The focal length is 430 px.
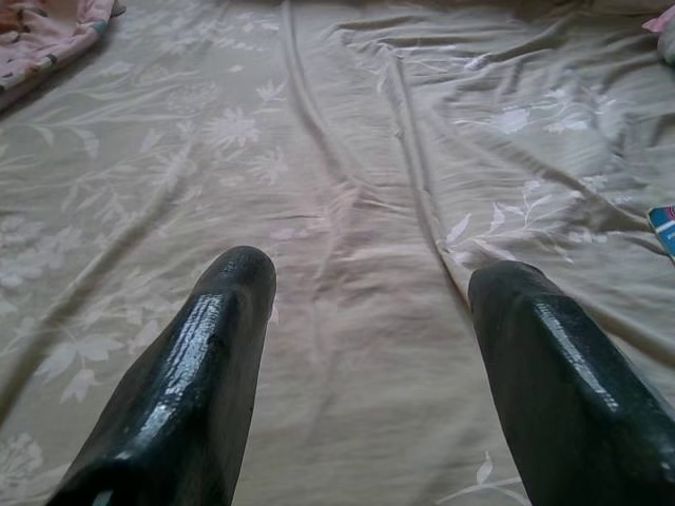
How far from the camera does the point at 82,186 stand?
0.546 metres

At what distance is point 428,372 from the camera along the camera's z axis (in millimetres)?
352

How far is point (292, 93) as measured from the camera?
0.647 metres

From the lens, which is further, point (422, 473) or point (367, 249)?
point (367, 249)

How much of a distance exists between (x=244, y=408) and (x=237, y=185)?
0.476 metres

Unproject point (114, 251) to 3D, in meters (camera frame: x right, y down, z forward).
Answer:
(-0.246, -0.002, 0.469)

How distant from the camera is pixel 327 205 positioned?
0.489 m

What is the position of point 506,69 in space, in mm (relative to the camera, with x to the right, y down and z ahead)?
(259, -282, 647)

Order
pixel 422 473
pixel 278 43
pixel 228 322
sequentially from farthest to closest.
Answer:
pixel 278 43 → pixel 422 473 → pixel 228 322

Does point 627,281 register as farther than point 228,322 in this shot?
Yes

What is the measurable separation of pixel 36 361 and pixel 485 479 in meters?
0.397

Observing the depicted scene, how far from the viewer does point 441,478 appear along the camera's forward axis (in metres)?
0.303

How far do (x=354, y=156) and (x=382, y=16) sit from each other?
1.286 ft

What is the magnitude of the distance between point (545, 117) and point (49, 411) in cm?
64.4

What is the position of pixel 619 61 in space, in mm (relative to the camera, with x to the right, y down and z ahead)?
(422, -287, 630)

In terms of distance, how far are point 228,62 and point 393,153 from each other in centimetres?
37.2

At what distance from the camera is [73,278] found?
0.448 m

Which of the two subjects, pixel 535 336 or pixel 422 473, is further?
pixel 422 473

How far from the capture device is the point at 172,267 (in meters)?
0.450

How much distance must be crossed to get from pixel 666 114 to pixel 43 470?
773mm

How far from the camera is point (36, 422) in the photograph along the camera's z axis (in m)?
0.354

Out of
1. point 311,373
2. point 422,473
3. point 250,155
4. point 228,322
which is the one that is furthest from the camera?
point 250,155

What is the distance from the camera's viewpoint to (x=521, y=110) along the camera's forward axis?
581mm
